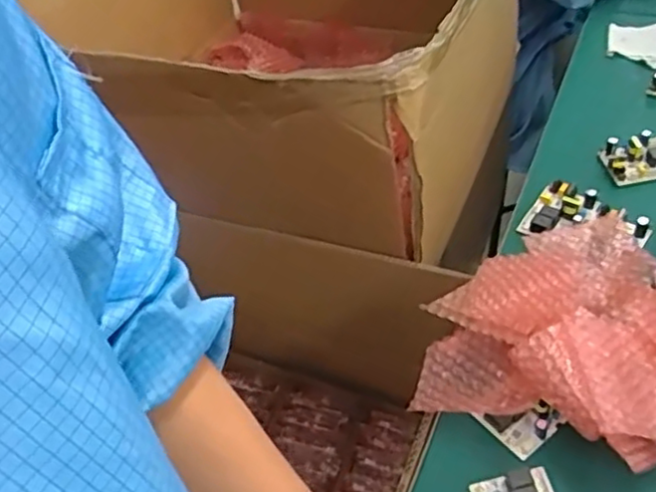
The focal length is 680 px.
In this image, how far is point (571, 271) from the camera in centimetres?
60.1

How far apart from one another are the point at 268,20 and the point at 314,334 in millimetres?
662

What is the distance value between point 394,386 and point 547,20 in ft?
2.555

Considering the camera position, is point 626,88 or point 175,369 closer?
point 175,369

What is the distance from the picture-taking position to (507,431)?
1.879 feet

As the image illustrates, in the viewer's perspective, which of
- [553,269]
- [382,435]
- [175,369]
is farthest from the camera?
[382,435]

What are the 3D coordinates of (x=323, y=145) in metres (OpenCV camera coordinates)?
(-0.005, -0.099, 0.672)

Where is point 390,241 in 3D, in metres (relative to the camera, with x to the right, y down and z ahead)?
(0.068, -0.005, 0.728)

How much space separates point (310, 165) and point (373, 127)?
0.098m

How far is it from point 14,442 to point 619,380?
0.452m

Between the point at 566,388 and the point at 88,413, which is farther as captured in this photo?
the point at 566,388

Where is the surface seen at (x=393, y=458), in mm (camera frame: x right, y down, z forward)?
(88, 283, 897)

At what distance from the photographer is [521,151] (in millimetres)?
1436

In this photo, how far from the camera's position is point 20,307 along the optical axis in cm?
18.4

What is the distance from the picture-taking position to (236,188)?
0.767 metres

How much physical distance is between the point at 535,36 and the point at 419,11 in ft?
0.812

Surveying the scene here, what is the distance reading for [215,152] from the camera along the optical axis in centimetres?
74.0

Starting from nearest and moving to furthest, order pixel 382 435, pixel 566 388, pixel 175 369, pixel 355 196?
pixel 175 369, pixel 566 388, pixel 355 196, pixel 382 435

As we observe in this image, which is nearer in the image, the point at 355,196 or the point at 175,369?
the point at 175,369

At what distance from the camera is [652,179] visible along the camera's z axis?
0.759 meters

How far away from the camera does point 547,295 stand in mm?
574

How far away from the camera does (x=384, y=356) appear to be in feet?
2.886

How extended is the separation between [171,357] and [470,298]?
1.155 feet
